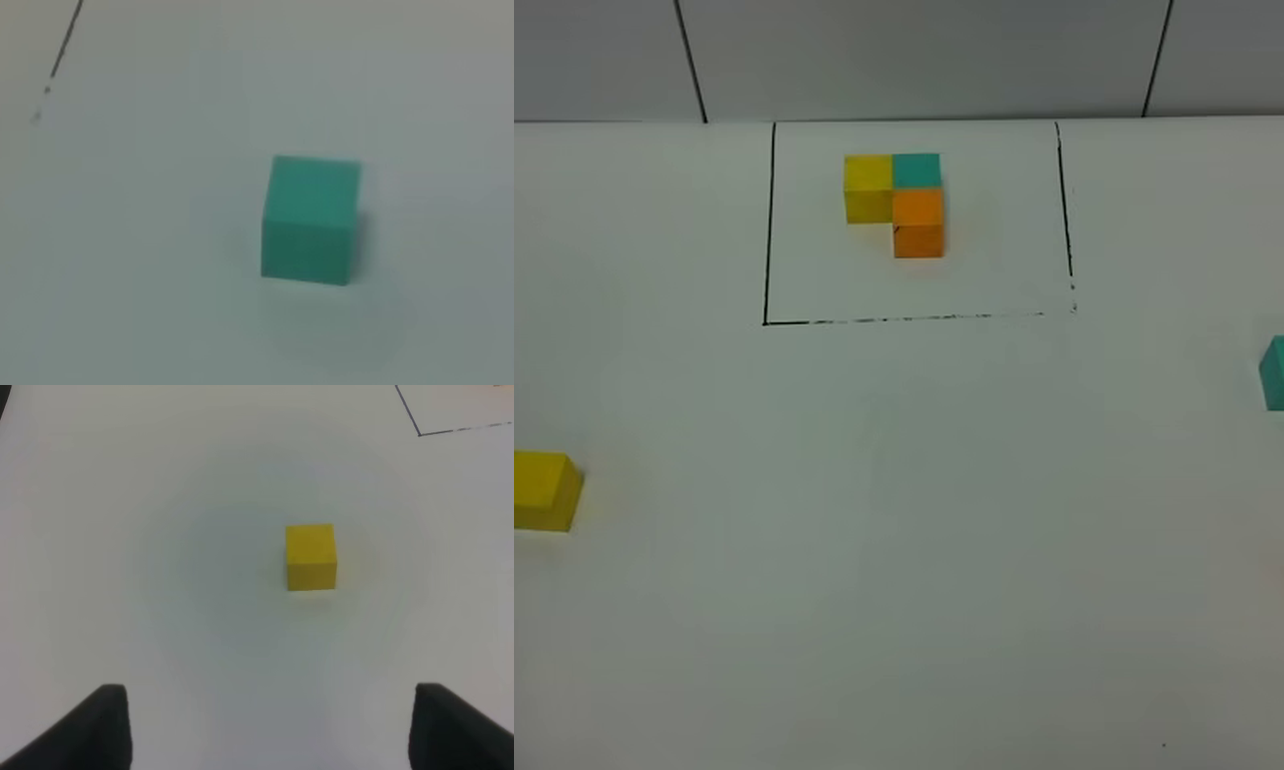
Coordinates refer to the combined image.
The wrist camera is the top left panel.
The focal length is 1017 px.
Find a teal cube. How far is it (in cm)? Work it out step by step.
Pixel: (310, 220)
Opposite edges: (305, 280), (316, 160)
Size in pixels = √((316 − 305)² + (280 − 160)²) = 121 px
Physical size ≈ 5.4 cm
Depth = focal length × physical size / size in pixels = 1017 × 5.4 / 121 = 45.4 cm
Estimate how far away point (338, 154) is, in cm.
52.2
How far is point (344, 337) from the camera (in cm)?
44.8
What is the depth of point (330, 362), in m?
0.440
